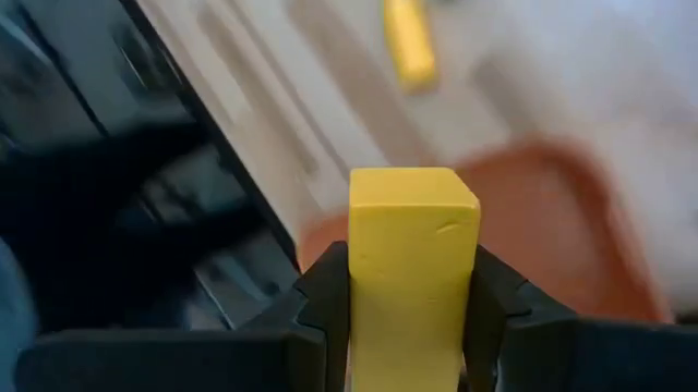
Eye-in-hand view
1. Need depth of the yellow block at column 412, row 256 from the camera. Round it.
~8 centimetres
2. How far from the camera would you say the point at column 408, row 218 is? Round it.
~8 centimetres
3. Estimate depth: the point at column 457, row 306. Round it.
~8 centimetres
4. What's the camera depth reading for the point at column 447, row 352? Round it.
~9 centimetres
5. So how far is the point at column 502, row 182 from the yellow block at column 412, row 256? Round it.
~21 centimetres
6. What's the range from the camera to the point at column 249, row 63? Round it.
~34 centimetres
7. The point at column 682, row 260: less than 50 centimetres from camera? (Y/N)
Y
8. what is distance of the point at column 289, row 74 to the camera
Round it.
~32 centimetres
